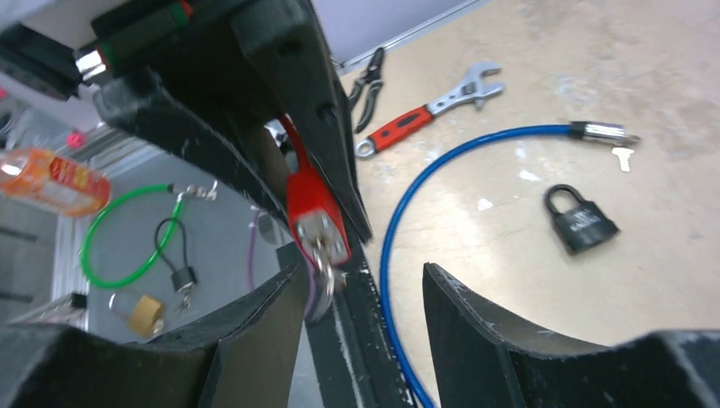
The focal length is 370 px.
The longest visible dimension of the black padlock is 8.9 cm.
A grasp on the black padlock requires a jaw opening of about 5.5 cm.
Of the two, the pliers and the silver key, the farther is the pliers.
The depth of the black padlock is 42.9 cm.
